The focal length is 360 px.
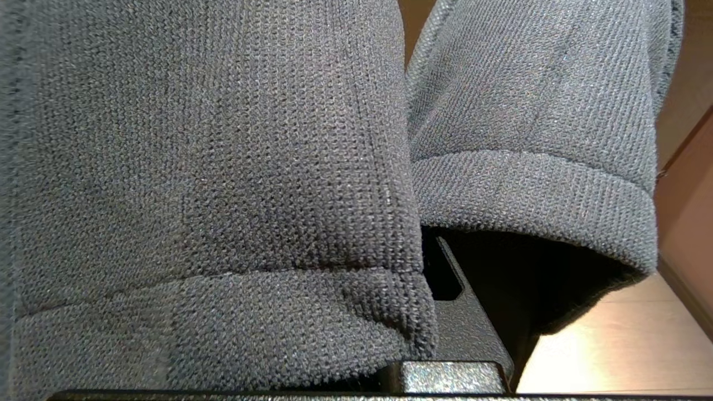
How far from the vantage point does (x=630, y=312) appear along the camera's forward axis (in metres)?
0.839

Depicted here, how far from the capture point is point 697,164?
0.832 meters

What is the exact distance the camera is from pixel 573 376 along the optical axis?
73.1 centimetres

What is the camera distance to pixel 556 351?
766mm

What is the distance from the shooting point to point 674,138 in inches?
34.48

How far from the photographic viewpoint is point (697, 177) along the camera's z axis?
831 millimetres

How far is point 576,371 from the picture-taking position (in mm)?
736

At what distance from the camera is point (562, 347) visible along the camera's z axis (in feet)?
2.537

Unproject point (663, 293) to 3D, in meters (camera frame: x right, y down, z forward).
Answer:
(0.750, 0.228, 0.880)

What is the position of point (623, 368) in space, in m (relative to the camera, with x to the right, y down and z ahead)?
(0.550, 0.349, 0.743)

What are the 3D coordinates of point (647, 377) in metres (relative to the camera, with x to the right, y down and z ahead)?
(0.592, 0.362, 0.733)

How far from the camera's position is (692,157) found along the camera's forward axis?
0.844 meters
